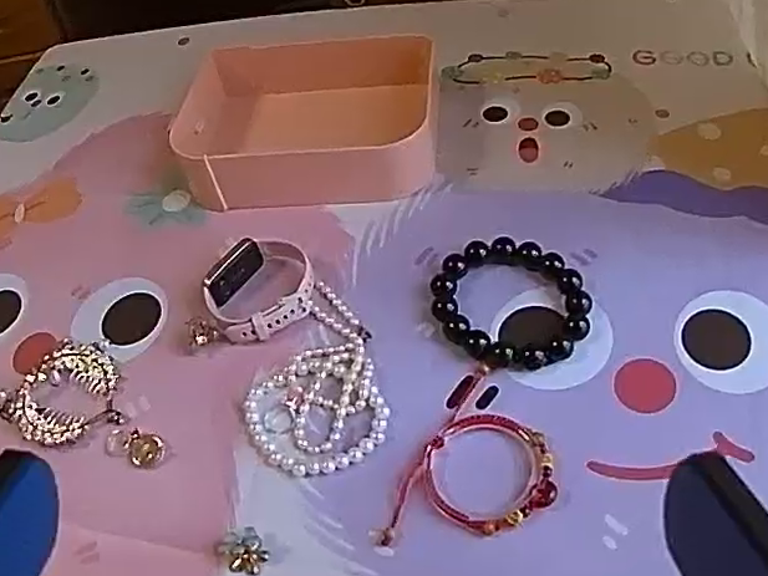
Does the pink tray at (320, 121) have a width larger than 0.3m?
no

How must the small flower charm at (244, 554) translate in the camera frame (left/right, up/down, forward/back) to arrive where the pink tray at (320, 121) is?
right by 0.026m / up by 0.242m / forward by 0.218m

